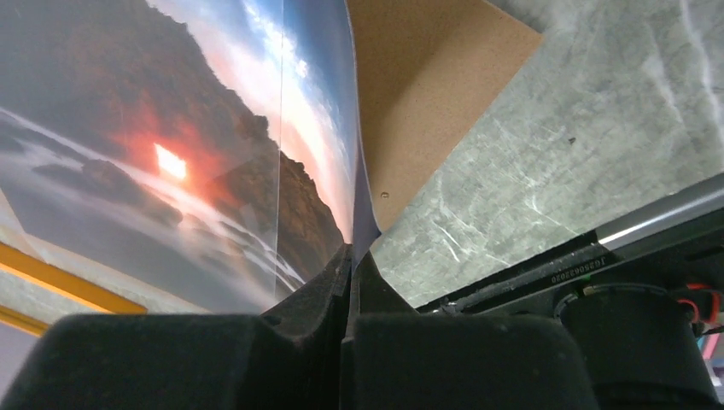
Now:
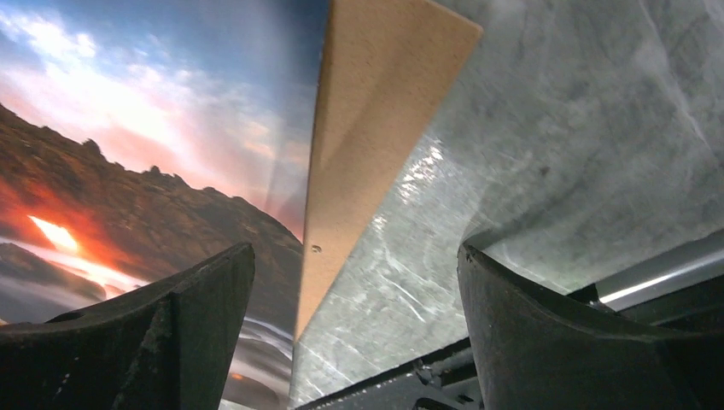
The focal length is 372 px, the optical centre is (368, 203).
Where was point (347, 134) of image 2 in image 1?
[434, 108]
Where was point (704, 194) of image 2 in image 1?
[679, 161]
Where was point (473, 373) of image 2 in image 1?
[488, 307]
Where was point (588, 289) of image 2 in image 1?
[590, 233]
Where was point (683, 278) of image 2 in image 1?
[660, 223]
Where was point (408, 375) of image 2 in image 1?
[435, 311]
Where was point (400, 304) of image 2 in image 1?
[442, 246]
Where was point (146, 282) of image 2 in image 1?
[222, 227]
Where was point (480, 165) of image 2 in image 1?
[527, 135]
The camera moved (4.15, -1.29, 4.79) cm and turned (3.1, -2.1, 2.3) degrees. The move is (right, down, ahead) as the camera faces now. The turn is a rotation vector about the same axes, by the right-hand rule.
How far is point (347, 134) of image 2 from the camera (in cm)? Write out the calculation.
Match in image 1: (434, 108)
Lens distortion: small
Corrected for the turn = (434, 108) rotated by (-3.1, 2.1, -2.3) degrees = (444, 126)
Disparity in x = 444 - 347 = 97 px
Pixels from centre = 444 - 368 = 76 px
Depth = (focal length * move right - pixels from centre * move ahead) / disparity = (372 * 4.15 - 76 * 4.79) / 97 = (1543.8 - 364.04) / 97 = 1179.76 / 97 = 12.2 cm
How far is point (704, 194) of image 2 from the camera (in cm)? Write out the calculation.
Match in image 1: (679, 161)
Lens distortion: small
Corrected for the turn = (679, 161) rotated by (-3.1, 2.1, -2.3) degrees = (699, 167)
Disparity in y = 167 - 194 = -27 px
Pixels from centre = 167 - 203 = -36 px
Depth = (focal length * move down - pixels from centre * move ahead) / disparity = (372 * (-1.29) - (-36) * 4.79) / (-27) = (-479.88 - (-172.44)) / (-27) = -307.44 / (-27) = 11.4 cm
